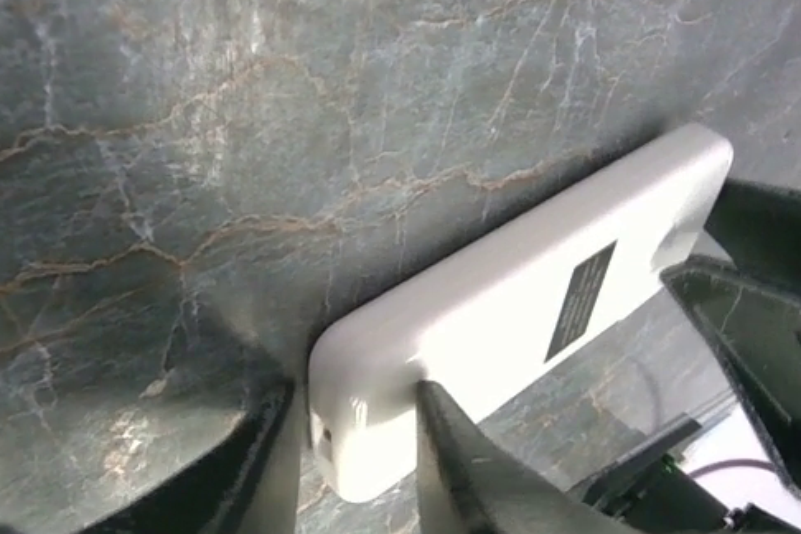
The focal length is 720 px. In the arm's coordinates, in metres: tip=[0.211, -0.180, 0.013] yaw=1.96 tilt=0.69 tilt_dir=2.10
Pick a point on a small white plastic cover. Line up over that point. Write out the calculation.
Small white plastic cover: pixel (472, 325)
Going straight down, the gripper lands at: (355, 396)
Error right in the image ≈ 0.025 m
Error up in the image ≈ 0.010 m
Image right, in the arm's axes = (cos(yaw), sin(yaw)) = (cos(1.96), sin(1.96)) = (-0.379, 0.925)
Image up, in the arm's axes = (-sin(yaw), cos(yaw)) = (-0.925, -0.379)
Move = error right × image right + error up × image up = 0.025 × (-0.379, 0.925) + 0.010 × (-0.925, -0.379) = (-0.019, 0.019) m
Goal = tip + move = (0.211, -0.180) + (-0.019, 0.019) = (0.192, -0.161) m
Distance to move = √((-0.019)² + 0.019²) = 0.027 m
Lined up already (within 0.02 m)? 0.027 ≥ 0.02, so no
